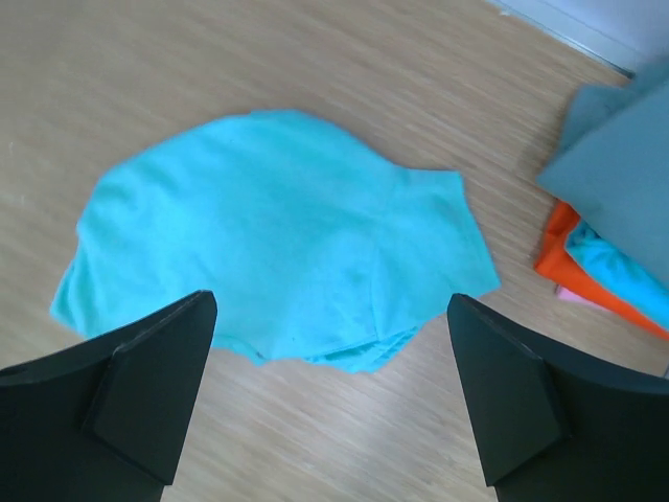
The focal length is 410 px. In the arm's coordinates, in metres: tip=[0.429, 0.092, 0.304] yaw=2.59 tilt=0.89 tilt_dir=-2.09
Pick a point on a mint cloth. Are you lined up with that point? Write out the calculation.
Mint cloth: pixel (328, 248)
Where the gripper would land, going straight down: (342, 272)
Error right in the image ≈ -0.014 m
Error up in the image ≈ 0.024 m
Image right, in the arm's axes = (cos(yaw), sin(yaw)) = (cos(2.59), sin(2.59)) = (-0.852, 0.524)
Image up, in the arm's axes = (-sin(yaw), cos(yaw)) = (-0.524, -0.852)
Move = error right · image right + error up · image up = -0.014 · (-0.852, 0.524) + 0.024 · (-0.524, -0.852) = (-0.001, -0.028) m
Target = tip + move = (0.429, 0.092) + (-0.001, -0.028) = (0.428, 0.064) m
Length of the move = √((-0.001)² + (-0.028)²) = 0.028 m
Lined up (within 0.02 m)? 0.028 ≥ 0.02, so no
